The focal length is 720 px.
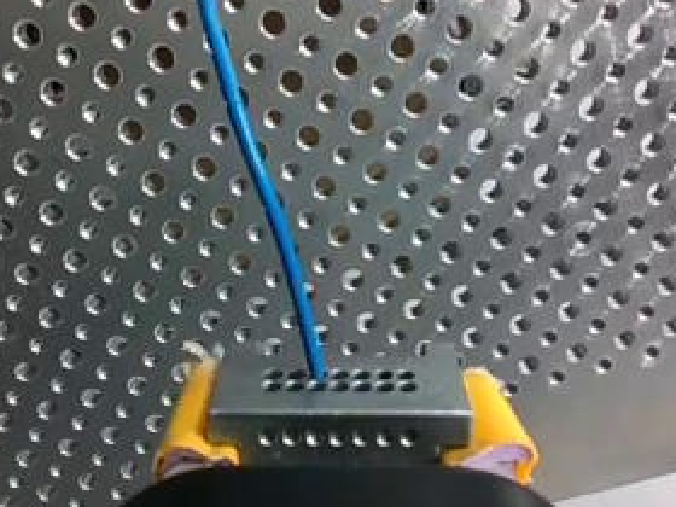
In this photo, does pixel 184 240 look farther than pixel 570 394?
No

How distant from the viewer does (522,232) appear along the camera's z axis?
283 mm

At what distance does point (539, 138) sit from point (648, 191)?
0.05 meters

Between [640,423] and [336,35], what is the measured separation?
0.21 metres

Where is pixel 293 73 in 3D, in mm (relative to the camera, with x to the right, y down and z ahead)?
(-16, -63, 259)

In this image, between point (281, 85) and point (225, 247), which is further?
point (225, 247)

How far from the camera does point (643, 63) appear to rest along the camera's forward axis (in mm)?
261

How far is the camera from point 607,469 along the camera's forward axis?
0.33 meters

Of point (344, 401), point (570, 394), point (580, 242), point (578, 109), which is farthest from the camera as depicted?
point (570, 394)

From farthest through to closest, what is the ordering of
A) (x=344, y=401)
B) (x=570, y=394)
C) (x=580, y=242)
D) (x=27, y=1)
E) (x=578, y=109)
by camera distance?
(x=570, y=394) > (x=580, y=242) > (x=578, y=109) > (x=27, y=1) > (x=344, y=401)

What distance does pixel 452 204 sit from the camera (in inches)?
10.92

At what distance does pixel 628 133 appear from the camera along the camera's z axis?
10.63 inches

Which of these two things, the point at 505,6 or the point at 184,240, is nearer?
the point at 505,6

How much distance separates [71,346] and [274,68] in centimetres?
13.9

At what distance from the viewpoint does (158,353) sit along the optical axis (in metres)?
0.30

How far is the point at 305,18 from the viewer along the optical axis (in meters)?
0.25

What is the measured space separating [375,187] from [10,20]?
13.7 cm

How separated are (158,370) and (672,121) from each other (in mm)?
221

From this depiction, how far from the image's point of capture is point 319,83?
258mm

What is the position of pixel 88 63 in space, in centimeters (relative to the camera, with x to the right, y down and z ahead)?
(-8.6, -6.5, 25.2)

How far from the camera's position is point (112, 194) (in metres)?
0.27

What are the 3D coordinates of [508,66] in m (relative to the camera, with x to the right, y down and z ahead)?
(0.060, -0.066, 0.259)

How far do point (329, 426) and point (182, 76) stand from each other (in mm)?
178
